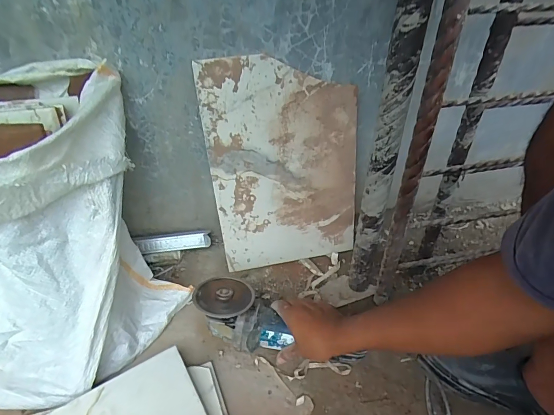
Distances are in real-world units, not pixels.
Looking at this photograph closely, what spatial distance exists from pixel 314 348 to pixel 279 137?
0.34m

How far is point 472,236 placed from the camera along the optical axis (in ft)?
2.71

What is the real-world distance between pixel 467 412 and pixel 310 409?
237mm

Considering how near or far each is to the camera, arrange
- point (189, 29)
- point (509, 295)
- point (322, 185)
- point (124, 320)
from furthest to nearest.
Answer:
point (322, 185)
point (124, 320)
point (189, 29)
point (509, 295)

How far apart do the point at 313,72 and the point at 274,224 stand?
282 mm

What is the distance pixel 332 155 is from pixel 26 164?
1.501 feet

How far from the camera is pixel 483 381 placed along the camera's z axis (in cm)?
52.0

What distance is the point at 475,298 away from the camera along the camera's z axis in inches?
14.66

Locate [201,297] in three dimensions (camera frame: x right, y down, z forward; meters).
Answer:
(-0.119, 0.142, 0.561)

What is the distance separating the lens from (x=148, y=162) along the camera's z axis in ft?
2.08

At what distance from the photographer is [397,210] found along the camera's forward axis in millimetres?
540

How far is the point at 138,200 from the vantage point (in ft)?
2.25

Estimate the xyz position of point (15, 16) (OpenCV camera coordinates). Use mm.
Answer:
(-339, -248, 461)

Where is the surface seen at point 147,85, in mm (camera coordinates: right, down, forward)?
(-200, -190, 550)

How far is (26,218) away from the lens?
0.43m

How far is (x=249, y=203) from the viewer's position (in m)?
0.66

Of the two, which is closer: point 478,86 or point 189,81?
point 478,86

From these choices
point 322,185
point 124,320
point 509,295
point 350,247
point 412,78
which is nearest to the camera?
point 509,295

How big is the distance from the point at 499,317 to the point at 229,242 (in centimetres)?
45.7

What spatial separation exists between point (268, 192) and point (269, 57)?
22.8cm

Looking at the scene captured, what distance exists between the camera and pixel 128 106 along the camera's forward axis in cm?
56.2

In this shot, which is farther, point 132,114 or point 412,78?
point 132,114

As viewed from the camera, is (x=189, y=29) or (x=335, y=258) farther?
(x=335, y=258)
